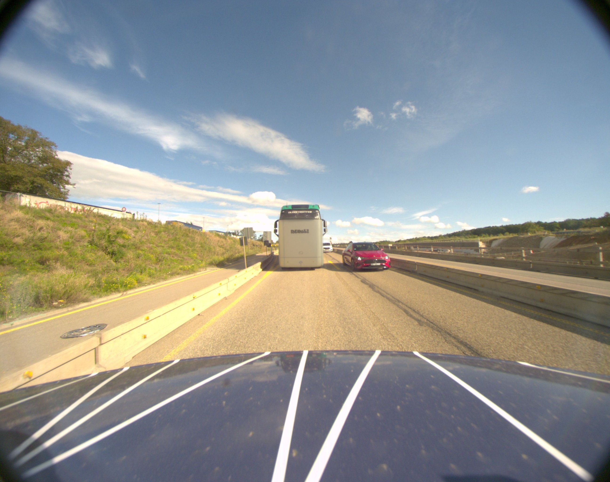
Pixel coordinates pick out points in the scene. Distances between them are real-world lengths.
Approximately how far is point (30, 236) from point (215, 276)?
8179 millimetres

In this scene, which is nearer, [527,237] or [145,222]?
[145,222]

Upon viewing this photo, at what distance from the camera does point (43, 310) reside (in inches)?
209

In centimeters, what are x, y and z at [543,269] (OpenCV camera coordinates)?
(1207, 132, 1089)

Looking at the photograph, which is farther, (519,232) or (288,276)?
(519,232)

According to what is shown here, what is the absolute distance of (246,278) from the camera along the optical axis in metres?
8.72

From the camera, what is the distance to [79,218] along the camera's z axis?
13580 mm

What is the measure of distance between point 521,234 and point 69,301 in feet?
342

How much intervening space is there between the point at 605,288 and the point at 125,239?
77.4ft

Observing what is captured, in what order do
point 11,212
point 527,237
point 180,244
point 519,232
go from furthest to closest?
1. point 519,232
2. point 527,237
3. point 180,244
4. point 11,212

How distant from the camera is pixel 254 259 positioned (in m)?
23.0

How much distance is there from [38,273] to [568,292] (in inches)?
702

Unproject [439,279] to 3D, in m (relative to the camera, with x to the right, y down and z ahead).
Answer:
(4.89, 1.33, 7.85)

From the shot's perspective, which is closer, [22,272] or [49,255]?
[22,272]

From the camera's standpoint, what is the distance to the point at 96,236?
12692 millimetres

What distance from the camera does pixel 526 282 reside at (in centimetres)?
806

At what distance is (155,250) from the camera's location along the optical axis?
15.2 meters

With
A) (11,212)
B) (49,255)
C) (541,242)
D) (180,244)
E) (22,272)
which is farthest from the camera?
(541,242)

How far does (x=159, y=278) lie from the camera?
971 centimetres

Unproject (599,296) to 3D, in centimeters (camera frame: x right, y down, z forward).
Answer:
(816, 147, 597)

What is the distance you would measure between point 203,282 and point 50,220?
972cm

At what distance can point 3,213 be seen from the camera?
396 inches

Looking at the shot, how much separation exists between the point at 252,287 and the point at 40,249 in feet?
29.6
